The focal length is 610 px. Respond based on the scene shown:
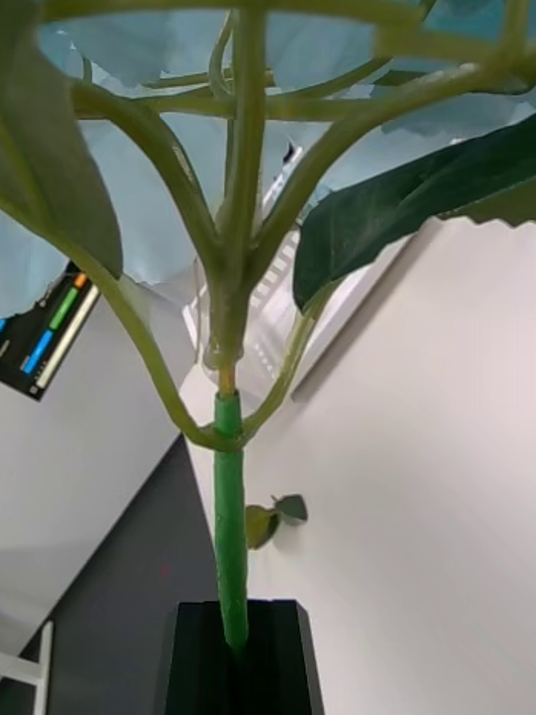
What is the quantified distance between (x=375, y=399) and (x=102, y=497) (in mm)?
2486

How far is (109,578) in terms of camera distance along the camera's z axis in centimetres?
281.6

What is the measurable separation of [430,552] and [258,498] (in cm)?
29.0

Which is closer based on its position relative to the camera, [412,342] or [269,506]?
[412,342]

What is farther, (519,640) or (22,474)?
(22,474)

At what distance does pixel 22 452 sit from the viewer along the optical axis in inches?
104.56

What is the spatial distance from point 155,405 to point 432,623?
237.9 centimetres

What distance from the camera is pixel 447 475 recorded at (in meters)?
0.557

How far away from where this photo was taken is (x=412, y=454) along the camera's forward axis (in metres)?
0.604

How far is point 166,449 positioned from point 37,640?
1.226 metres

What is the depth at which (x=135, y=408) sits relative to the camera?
275.9cm

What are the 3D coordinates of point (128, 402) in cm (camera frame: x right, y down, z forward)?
(-63.6, 20.1, 272.9)

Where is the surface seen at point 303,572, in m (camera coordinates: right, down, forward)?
(0.036, 0.224, 0.650)

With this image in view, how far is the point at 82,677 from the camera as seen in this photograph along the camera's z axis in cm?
257.8

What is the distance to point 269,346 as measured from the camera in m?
0.921

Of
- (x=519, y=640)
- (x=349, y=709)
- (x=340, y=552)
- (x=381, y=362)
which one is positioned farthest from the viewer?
(x=381, y=362)

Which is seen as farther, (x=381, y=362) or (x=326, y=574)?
(x=381, y=362)

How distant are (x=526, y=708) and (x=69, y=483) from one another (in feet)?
8.727

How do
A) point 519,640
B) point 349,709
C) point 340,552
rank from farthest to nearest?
point 340,552 → point 349,709 → point 519,640

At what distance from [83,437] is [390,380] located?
90.32 inches

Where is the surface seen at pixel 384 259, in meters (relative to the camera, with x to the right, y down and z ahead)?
(0.145, -0.123, 0.759)

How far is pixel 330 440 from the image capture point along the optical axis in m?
0.718

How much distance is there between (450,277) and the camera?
0.681m
